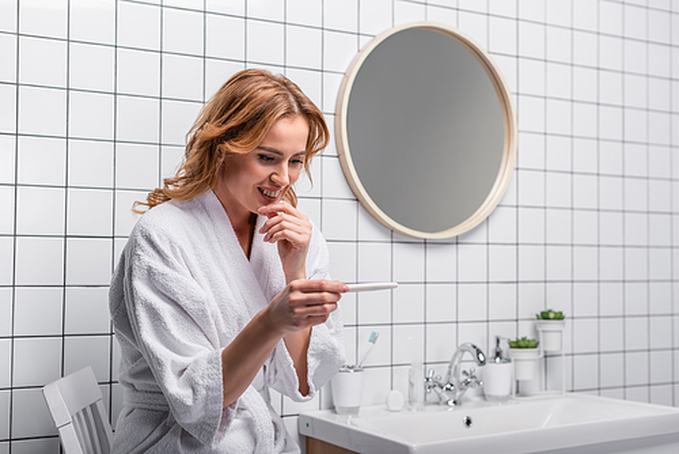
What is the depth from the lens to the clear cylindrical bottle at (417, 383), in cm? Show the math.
Edge pixels: (417, 361), (415, 410)
Physical span across the line of sight ≈ 14.0 cm
Apparent span = √((417 - 415)² + (410 - 361)²) = 49 px
Focal length ≈ 670 px
Distance = focal length × physical span / apparent span = 670 × 14.0 / 49 = 191.4 cm
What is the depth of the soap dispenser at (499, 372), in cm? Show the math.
Edge pixels: (497, 336), (497, 400)
Physical span across the line of sight ≈ 19.4 cm
Apparent span = 400 - 336 = 64 px
Distance = focal length × physical span / apparent span = 670 × 19.4 / 64 = 203.1 cm
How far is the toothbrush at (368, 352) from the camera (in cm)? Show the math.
Edge pixels: (376, 331), (360, 368)
Physical span across the line of sight ≈ 11.2 cm
Apparent span = √((376 - 360)² + (368 - 331)²) = 40 px
Distance = focal length × physical span / apparent span = 670 × 11.2 / 40 = 187.6 cm
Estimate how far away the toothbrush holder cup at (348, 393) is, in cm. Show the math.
Edge pixels: (346, 366), (346, 414)
Physical span across the line of sight ≈ 13.0 cm
Apparent span = 414 - 366 = 48 px
Distance = focal length × physical span / apparent span = 670 × 13.0 / 48 = 181.5 cm
